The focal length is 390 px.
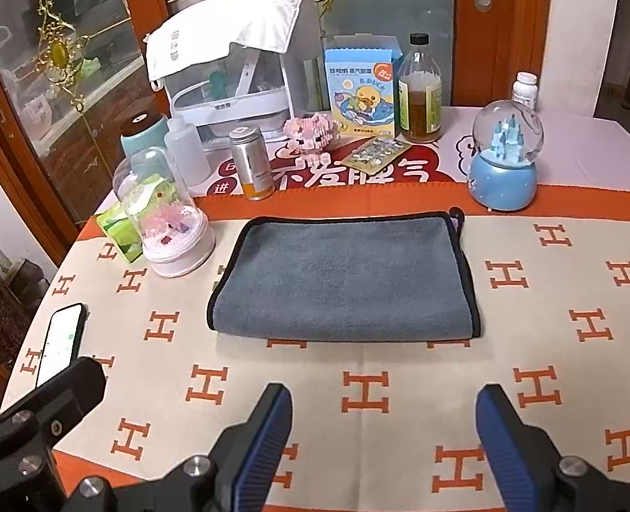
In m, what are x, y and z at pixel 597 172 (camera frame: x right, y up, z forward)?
(0.485, 0.162, 0.526)

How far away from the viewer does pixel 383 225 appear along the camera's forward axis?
1.622 feet

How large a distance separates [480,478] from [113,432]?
0.396 meters

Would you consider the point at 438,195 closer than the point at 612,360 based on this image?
No

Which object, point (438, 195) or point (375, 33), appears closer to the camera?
point (438, 195)

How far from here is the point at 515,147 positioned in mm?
438

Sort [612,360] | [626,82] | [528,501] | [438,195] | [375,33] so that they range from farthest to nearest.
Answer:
[626,82]
[375,33]
[438,195]
[612,360]
[528,501]

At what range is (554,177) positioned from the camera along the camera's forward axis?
53.1 cm

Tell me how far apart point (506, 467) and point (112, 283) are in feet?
1.936

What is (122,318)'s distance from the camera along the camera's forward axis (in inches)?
19.11

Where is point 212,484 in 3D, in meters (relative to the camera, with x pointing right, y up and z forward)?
(-0.027, -0.054, 0.079)

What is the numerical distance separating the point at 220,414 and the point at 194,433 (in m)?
0.035

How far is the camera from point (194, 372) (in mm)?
406

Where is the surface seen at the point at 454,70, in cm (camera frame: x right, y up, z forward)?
(28.1, 40.9, 71.8)

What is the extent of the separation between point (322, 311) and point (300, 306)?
0.027 meters

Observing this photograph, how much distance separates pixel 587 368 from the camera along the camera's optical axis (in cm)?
31.1

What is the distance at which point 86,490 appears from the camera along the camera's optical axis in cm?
6.7

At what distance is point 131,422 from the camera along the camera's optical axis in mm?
373

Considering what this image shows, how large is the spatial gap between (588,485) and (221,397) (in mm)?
371

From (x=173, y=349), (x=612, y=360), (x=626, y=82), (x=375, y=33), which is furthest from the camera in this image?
(x=626, y=82)

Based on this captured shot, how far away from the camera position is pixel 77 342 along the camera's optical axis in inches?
18.42

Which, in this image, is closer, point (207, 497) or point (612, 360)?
point (207, 497)

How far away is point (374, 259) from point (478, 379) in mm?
189
